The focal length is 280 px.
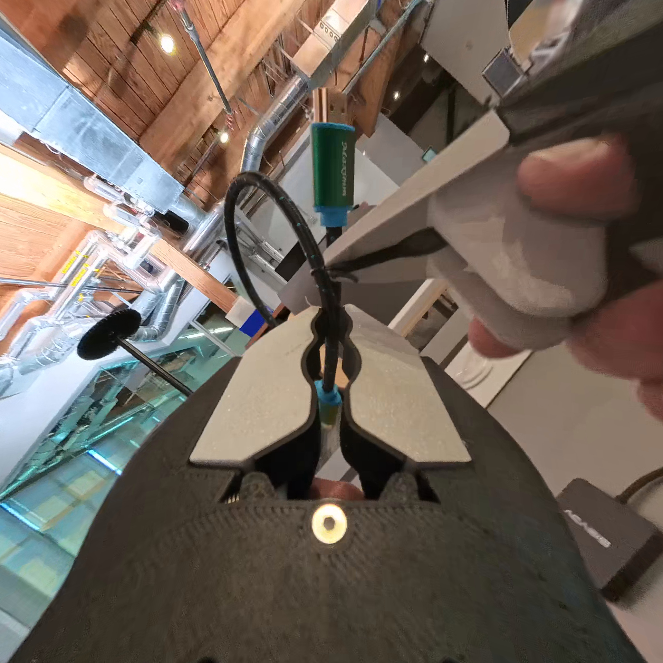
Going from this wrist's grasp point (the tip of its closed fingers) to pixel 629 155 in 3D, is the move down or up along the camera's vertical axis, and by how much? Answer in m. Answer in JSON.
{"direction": "up", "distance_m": 0.028}

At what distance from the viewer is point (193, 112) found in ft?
9.012

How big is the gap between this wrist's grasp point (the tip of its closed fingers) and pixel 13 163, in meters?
2.560

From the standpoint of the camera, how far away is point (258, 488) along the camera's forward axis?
57 mm

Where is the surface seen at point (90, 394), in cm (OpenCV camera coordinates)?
(-333.7, 87.3, 385.4)

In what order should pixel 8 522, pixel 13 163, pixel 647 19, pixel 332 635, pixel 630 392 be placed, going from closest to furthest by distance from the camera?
1. pixel 332 635
2. pixel 647 19
3. pixel 630 392
4. pixel 13 163
5. pixel 8 522

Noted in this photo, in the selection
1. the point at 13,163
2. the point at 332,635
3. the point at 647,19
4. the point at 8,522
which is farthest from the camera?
the point at 8,522

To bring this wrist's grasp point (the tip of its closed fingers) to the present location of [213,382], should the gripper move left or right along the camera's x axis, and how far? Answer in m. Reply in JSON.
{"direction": "left", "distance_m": 0.035}

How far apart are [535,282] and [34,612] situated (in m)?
5.713

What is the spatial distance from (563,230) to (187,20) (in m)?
2.908

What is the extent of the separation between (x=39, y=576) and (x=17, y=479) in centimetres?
123.8

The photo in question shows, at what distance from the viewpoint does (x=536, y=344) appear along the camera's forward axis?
0.088 metres

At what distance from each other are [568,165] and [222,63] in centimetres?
386.1

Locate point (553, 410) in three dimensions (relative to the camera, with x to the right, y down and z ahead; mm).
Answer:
(251, 89, 315)

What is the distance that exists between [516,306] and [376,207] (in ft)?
0.170

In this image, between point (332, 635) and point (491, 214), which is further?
point (491, 214)

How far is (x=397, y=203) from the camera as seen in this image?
8.8 cm

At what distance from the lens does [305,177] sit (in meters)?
4.642

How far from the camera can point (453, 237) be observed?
8.3cm

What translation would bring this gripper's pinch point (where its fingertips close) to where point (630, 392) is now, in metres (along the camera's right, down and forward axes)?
(0.282, 0.068, 0.120)

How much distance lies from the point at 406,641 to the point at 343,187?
0.361 feet

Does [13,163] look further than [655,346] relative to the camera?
Yes

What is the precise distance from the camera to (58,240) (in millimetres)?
2796

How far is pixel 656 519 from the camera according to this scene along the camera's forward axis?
19.4 centimetres

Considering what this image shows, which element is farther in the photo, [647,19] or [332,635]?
[647,19]

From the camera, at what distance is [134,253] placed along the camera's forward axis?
2.526 meters

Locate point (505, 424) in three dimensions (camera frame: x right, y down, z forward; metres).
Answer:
(0.223, 0.119, 0.356)
